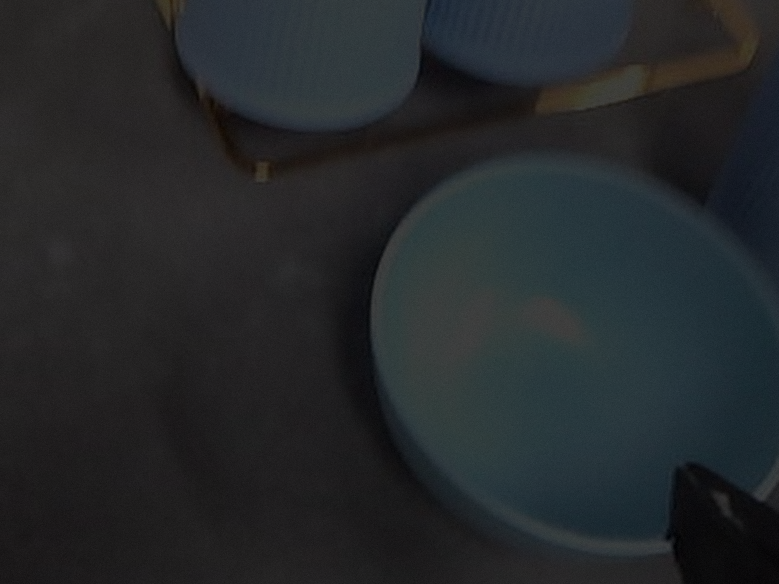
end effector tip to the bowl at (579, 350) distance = 236 mm.
